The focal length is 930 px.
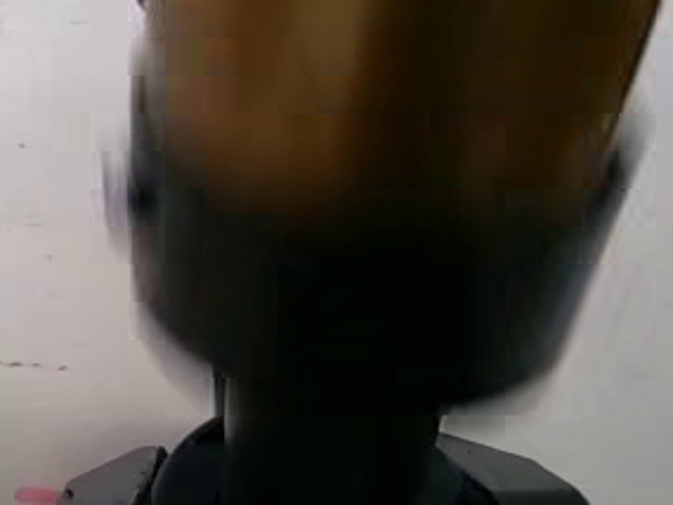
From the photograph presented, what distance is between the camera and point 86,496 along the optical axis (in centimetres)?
7.5

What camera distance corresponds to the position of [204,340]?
60mm

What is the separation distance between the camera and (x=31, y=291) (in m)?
0.128

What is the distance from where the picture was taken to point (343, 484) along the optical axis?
0.213ft

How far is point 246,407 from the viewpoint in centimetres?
6.5

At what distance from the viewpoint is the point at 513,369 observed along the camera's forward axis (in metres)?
0.061

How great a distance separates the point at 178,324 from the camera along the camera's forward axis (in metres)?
0.061

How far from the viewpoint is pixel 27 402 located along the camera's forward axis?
0.373ft

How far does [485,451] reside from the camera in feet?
0.288
